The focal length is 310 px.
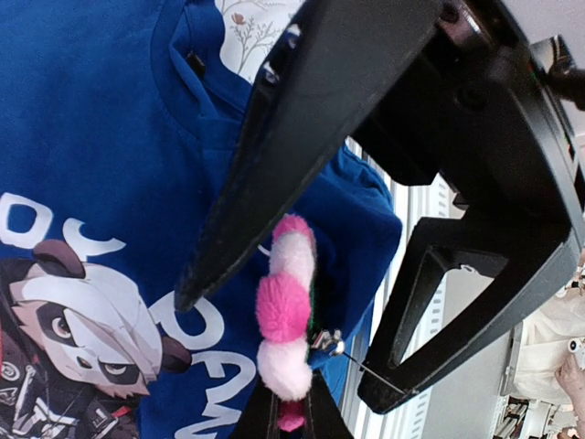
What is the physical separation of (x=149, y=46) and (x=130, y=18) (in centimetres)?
2.5

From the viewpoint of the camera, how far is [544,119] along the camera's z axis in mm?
54

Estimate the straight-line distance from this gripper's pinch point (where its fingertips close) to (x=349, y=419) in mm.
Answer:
193

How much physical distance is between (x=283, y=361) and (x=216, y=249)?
0.033 meters

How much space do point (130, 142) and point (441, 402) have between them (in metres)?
0.426

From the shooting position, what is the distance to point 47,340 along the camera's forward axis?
11.7 centimetres

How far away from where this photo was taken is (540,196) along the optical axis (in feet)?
0.212

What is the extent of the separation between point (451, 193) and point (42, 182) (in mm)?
395

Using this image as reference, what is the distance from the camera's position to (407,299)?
0.102 metres

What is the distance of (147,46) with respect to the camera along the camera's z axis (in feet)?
0.511

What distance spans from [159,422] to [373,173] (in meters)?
0.220

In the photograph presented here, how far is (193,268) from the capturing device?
6.6 cm

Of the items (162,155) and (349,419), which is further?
(349,419)

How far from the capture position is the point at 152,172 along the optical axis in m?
0.157

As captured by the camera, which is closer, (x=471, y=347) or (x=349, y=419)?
(x=471, y=347)

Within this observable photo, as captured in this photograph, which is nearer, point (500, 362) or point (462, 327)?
point (462, 327)

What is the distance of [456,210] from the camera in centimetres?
35.3

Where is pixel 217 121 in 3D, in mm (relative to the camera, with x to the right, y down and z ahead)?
(-42, -54, 172)

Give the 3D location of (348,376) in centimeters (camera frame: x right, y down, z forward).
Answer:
(4.9, 13.4, 23.4)

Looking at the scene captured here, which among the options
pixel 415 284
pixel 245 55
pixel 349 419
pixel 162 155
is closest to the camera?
pixel 415 284

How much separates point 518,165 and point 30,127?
0.202m

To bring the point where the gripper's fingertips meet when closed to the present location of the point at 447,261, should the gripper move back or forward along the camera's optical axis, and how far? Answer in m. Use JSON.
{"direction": "forward", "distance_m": 0.019}

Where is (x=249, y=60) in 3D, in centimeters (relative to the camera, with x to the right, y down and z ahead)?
(-2.9, -10.9, 20.2)

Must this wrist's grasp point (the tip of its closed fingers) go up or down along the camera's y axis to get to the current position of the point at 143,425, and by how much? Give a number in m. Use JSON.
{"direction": "down", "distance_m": 0.068}

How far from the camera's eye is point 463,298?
0.355 meters

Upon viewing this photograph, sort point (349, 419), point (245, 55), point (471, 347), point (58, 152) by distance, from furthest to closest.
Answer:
point (349, 419) > point (245, 55) > point (58, 152) > point (471, 347)

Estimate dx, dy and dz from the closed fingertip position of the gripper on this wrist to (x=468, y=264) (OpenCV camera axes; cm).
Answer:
(6.5, -3.4, 0.8)
